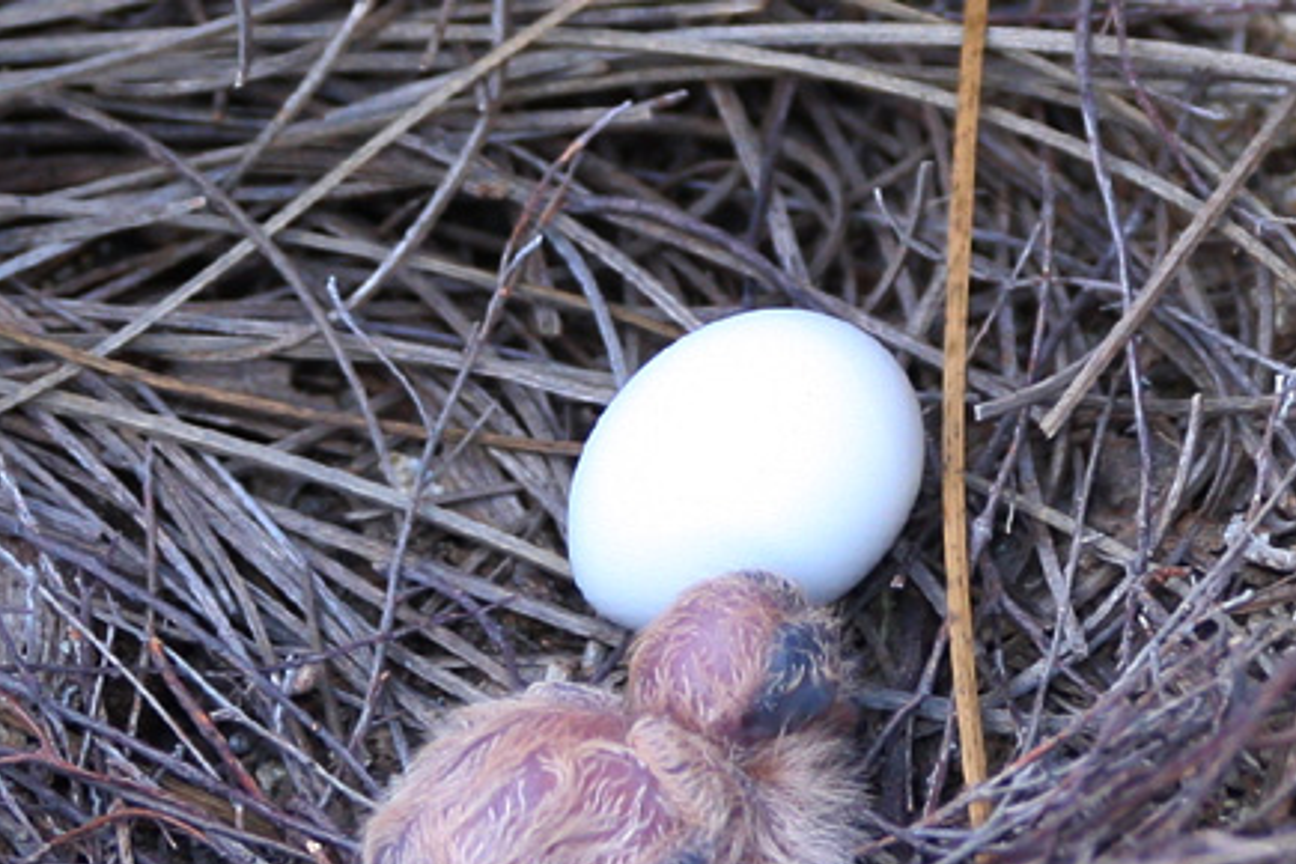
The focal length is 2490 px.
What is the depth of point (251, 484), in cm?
19.0
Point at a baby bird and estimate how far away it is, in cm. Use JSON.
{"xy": [621, 805], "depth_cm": 16.0}
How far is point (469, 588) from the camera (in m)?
0.183
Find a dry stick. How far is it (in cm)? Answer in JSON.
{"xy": [1169, 266], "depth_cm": 17.9}
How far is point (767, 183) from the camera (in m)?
0.196
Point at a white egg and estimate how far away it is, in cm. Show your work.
Location: (746, 463)
Edge pixels: (570, 546), (910, 388)
Span in the image = √((910 − 570)² + (546 − 388)²) = 375 px
Real span ≈ 2.5 cm
Distance = focal length × real span ÷ span in the image = 2490 × 2.5 ÷ 375 = 16.6 cm
